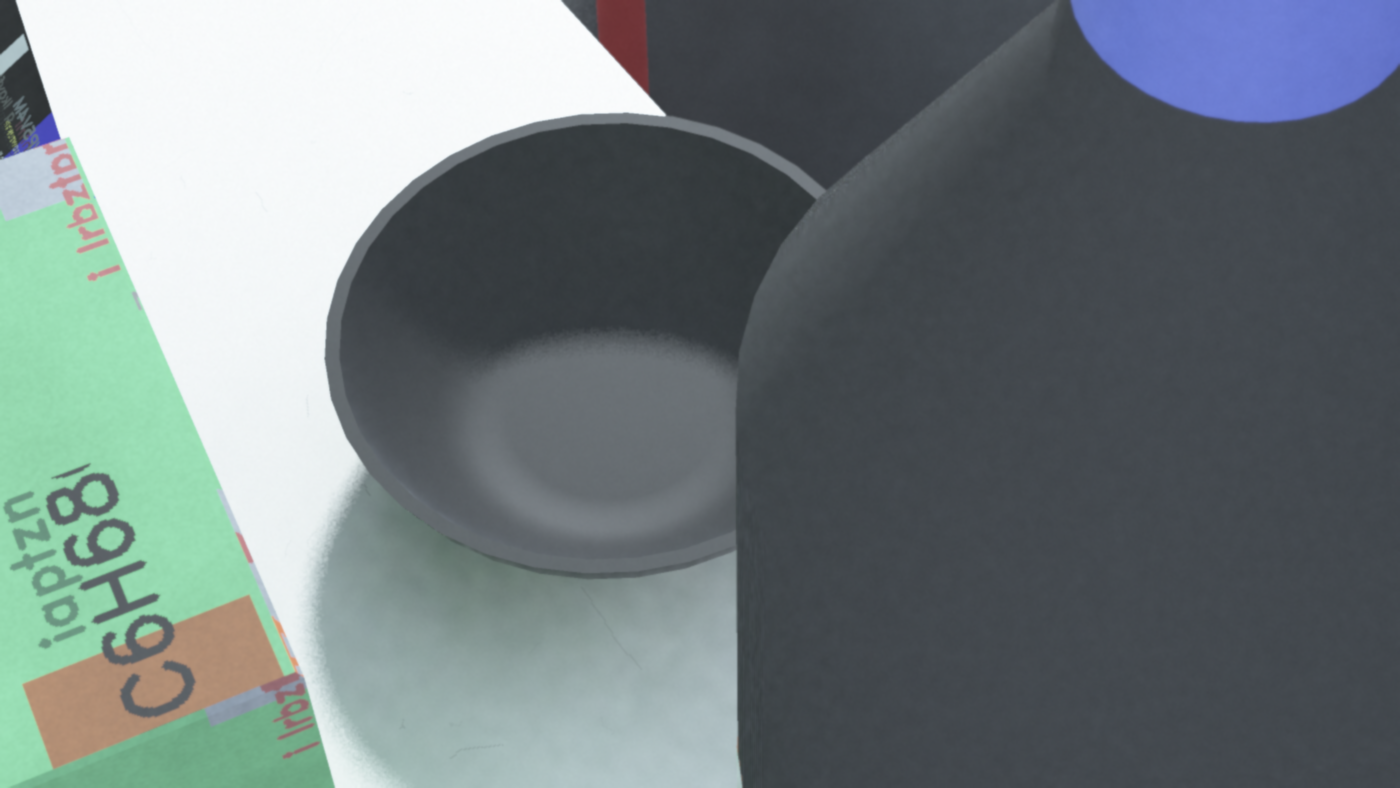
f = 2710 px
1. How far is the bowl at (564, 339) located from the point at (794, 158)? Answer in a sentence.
In the real scene, the bowl at (564, 339) and the point at (794, 158) are separated by 1055 mm, point to point.
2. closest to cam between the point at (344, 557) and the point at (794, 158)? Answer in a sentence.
Looking at the point at (344, 557) and the point at (794, 158), the camera sits closer to the point at (344, 557).
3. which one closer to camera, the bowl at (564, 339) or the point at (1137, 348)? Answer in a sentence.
When the bowl at (564, 339) and the point at (1137, 348) are compared by distance to the camera, the closer is the point at (1137, 348).
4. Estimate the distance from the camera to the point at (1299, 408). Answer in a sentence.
Measured from the camera, the point at (1299, 408) is 243 mm away.
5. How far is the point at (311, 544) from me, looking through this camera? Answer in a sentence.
The distance between the camera and the point at (311, 544) comes out to 549 mm.
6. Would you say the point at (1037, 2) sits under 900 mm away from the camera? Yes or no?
No.
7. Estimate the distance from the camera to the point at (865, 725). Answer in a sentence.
The camera sees the point at (865, 725) at a depth of 279 mm.
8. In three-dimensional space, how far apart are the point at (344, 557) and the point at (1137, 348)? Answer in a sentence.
Taking depth into account, the point at (344, 557) and the point at (1137, 348) are 328 mm apart.
